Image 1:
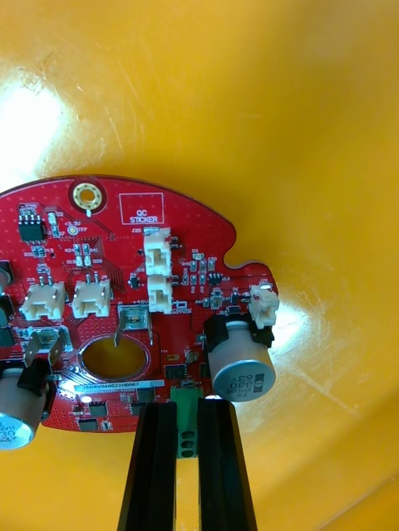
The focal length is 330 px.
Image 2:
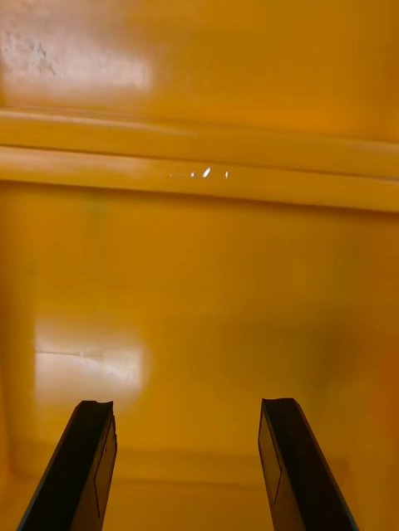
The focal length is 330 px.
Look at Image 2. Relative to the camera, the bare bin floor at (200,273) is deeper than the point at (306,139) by 0.087 metres.
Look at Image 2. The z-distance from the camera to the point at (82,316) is 0.241 metres.
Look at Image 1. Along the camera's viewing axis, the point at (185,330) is 0.092 metres out.
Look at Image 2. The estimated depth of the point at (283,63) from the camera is 0.191 metres.
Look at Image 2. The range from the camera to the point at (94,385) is 0.261 metres.
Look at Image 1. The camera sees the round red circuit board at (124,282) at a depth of 0.084 metres.
